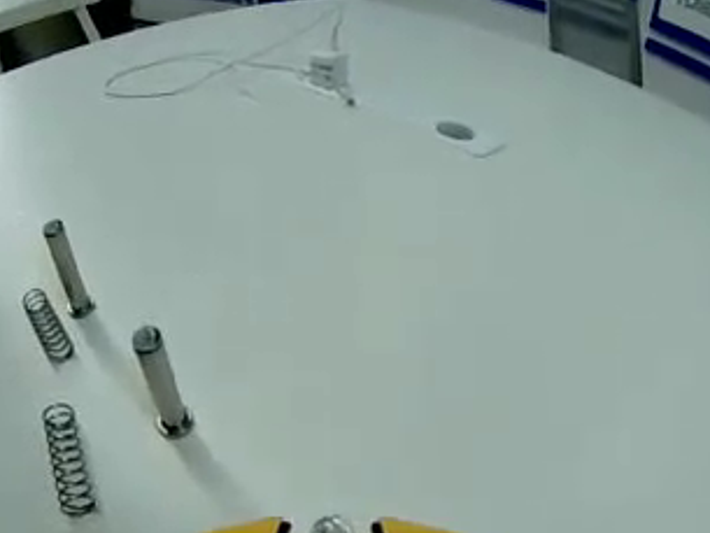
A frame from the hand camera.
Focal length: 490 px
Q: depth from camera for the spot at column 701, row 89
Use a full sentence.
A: From the look of it, the spot at column 701, row 89 is 152.2 cm from the camera.
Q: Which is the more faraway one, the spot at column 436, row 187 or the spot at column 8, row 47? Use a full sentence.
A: Comparing the spot at column 436, row 187 with the spot at column 8, row 47, the object at greater depth is the spot at column 8, row 47.
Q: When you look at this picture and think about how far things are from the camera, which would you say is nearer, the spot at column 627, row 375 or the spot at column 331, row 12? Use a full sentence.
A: When the spot at column 627, row 375 and the spot at column 331, row 12 are compared by distance to the camera, the closer is the spot at column 627, row 375.
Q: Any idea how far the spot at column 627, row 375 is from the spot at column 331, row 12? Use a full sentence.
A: A straight line from the spot at column 627, row 375 to the spot at column 331, row 12 would be 94.4 cm long.
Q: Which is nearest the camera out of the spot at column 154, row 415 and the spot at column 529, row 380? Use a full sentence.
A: Checking the spot at column 154, row 415 against the spot at column 529, row 380, the one with less depth is the spot at column 154, row 415.
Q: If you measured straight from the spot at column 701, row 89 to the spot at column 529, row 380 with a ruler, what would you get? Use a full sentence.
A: The vector from the spot at column 701, row 89 to the spot at column 529, row 380 has a length of 199.6 cm.
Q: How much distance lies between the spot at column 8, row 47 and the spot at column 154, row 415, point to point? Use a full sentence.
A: In the real scene, the spot at column 8, row 47 and the spot at column 154, row 415 are separated by 338.5 cm, point to point.
